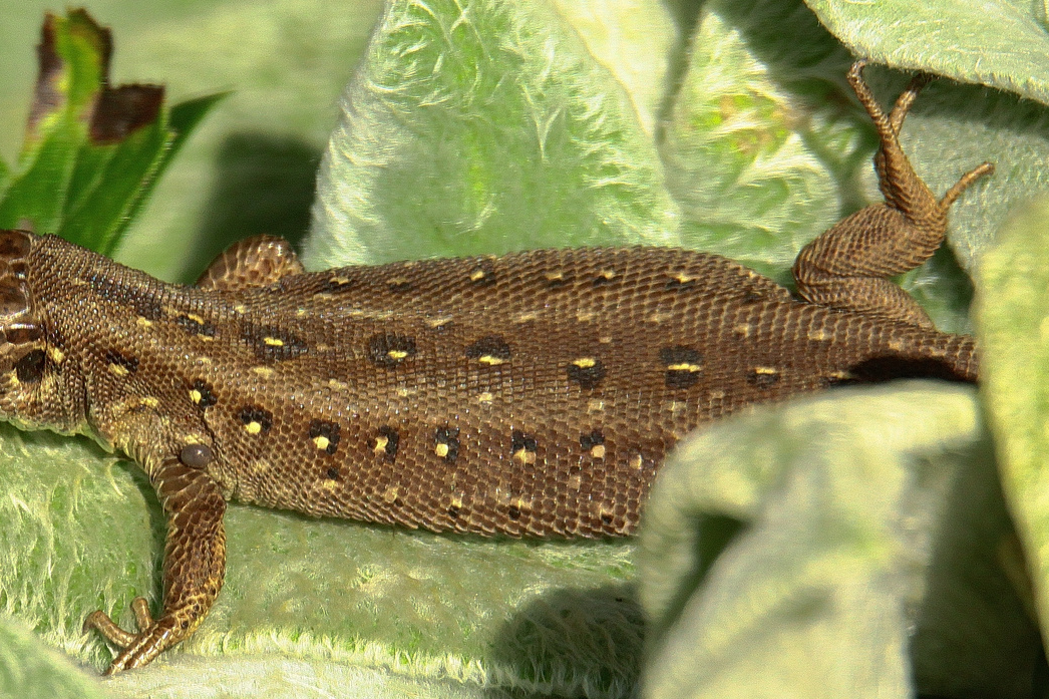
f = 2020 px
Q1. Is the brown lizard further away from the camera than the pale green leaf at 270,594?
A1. Yes

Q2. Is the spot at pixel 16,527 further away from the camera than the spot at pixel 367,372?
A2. No

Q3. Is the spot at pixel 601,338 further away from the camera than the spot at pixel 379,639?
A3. Yes

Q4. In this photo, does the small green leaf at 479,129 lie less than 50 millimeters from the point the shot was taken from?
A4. No

